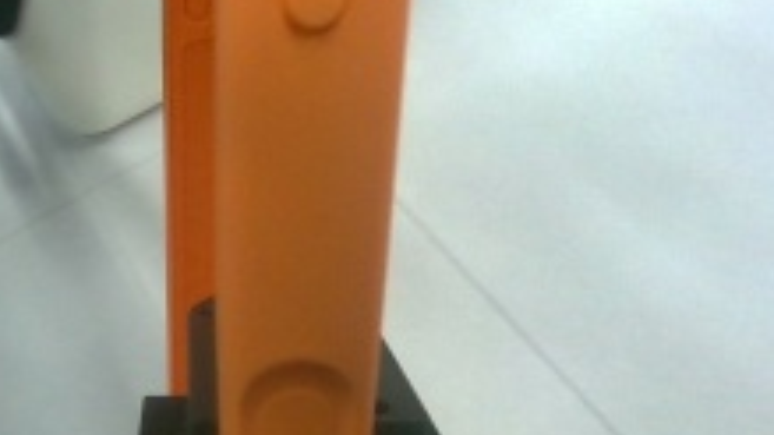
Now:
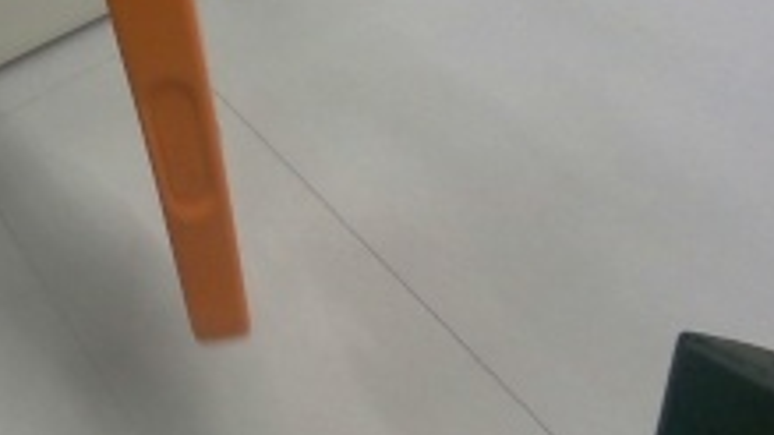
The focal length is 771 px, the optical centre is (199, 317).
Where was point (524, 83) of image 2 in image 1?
[665, 127]
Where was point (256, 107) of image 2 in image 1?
hidden
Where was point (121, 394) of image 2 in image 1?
out of view
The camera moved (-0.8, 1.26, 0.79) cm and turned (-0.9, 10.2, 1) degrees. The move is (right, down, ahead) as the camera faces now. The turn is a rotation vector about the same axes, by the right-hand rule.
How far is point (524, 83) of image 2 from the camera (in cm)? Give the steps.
In image 1: (665, 127)
Lens distortion: small
Without the rotation = (665, 127) rotated by (0.9, -10.2, -1) degrees = (492, 124)
Shift in y = 124 − 83 = 41 px
Pixels from centre = 124 − 317 = -193 px
Depth = (focal length × move down − pixels from centre × move ahead) / shift = (771 × 1.26 − (-193) × 0.79) / 41 = (971.46 − (-152.47)) / 41 = 1123.93 / 41 = 27.4 cm
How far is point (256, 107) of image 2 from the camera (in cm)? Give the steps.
In image 1: hidden, so can't triangulate
Depth by eye ≈ 28.2 cm
